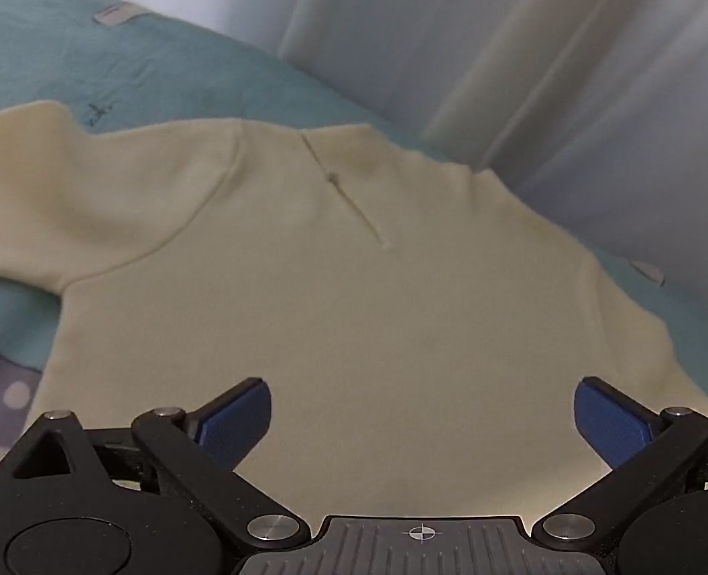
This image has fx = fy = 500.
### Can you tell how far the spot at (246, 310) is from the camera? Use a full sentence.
The spot at (246, 310) is at a depth of 26.4 cm.

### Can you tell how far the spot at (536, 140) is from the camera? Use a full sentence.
The spot at (536, 140) is at a depth of 47.6 cm.

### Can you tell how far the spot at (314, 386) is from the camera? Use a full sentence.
The spot at (314, 386) is at a depth of 25.0 cm.

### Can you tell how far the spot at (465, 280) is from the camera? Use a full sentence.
The spot at (465, 280) is at a depth of 34.4 cm.

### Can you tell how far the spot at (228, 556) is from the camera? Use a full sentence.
The spot at (228, 556) is at a depth of 6.0 cm.

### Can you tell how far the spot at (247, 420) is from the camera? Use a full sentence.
The spot at (247, 420) is at a depth of 12.7 cm.

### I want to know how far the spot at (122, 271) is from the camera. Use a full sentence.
From the viewpoint of this photo, the spot at (122, 271) is 24.6 cm away.

